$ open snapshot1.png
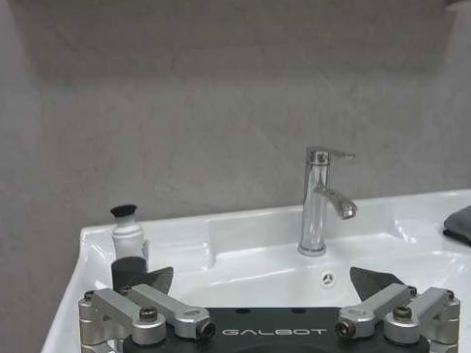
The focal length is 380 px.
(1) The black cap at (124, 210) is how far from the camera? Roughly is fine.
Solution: 47 centimetres
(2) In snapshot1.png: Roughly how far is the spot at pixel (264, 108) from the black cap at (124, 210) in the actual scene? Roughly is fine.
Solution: 33 centimetres
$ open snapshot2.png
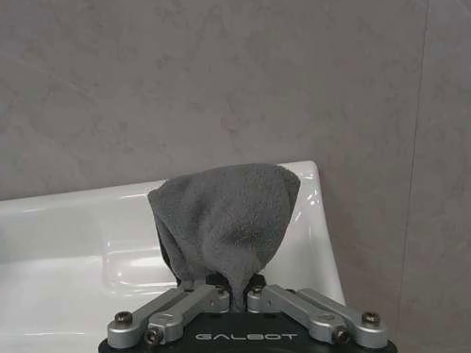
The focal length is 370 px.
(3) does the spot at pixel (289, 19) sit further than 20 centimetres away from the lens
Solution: yep
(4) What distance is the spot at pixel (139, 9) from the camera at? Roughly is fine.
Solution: 29 centimetres
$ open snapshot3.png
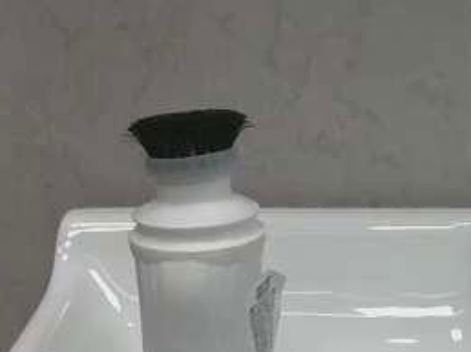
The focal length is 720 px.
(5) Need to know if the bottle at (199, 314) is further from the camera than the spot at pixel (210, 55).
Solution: nope
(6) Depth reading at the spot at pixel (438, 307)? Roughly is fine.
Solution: 36 centimetres
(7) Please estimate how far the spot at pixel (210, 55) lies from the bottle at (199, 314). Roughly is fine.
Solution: 22 centimetres
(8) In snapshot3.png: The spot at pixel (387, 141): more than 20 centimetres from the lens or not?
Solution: yep
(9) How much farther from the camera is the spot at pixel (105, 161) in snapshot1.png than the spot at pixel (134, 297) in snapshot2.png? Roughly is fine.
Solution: 32 centimetres
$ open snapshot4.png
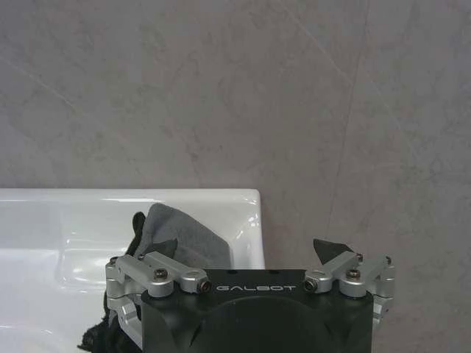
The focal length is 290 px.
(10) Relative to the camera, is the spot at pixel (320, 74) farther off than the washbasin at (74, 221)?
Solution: nope
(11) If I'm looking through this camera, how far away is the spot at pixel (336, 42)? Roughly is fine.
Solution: 26 centimetres
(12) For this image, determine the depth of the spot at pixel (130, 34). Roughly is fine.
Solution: 26 centimetres
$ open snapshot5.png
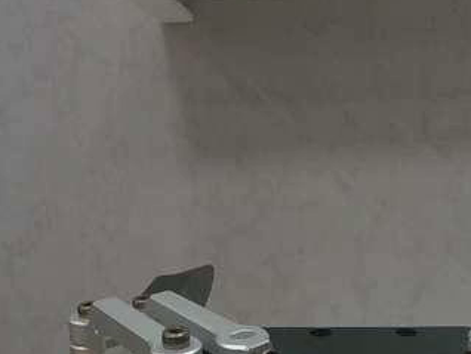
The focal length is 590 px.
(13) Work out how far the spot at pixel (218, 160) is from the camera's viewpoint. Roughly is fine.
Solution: 54 centimetres
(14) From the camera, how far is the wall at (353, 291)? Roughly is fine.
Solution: 53 centimetres
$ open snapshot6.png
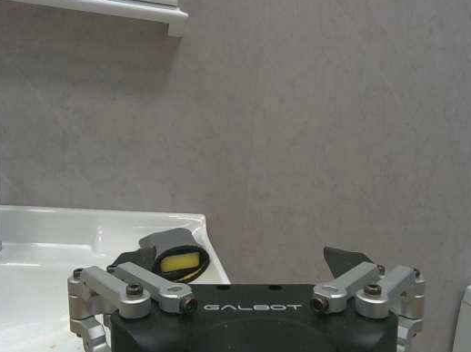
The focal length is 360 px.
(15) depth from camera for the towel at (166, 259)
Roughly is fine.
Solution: 57 centimetres
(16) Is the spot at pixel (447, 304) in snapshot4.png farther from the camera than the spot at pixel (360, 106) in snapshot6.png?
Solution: nope
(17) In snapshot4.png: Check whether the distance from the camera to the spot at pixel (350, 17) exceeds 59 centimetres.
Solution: nope
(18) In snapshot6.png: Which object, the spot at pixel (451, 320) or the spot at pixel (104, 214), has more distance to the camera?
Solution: the spot at pixel (451, 320)
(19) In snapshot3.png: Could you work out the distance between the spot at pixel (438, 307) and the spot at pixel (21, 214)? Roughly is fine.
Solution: 24 centimetres
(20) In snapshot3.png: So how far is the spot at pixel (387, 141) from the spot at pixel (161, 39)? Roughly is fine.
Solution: 13 centimetres
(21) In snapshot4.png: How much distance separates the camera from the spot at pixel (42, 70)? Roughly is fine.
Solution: 27 centimetres
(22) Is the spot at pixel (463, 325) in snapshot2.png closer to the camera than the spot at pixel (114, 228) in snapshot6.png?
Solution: yep
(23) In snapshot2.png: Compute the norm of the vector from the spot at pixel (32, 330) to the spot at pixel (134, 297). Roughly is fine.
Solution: 10 centimetres
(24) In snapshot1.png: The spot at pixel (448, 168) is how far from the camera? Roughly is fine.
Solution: 81 centimetres
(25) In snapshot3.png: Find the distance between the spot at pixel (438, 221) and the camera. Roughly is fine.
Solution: 38 centimetres
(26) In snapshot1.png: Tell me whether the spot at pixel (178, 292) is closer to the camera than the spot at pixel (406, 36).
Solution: yep
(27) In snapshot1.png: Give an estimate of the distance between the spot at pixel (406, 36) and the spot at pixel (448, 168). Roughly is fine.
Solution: 30 centimetres
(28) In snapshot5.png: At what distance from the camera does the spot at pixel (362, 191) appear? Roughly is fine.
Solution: 52 centimetres
